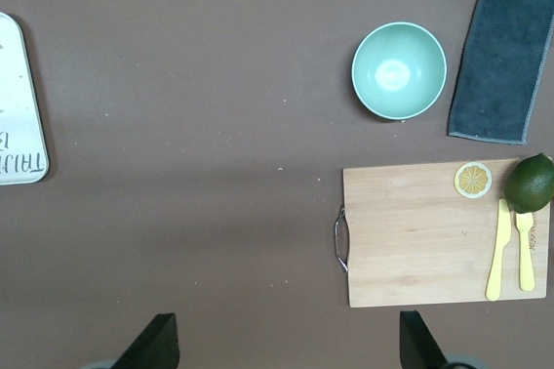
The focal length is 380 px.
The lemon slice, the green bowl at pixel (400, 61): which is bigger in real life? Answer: green bowl
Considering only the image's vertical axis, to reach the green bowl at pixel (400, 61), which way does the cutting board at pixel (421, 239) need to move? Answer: up
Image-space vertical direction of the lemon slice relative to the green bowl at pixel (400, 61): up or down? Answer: down
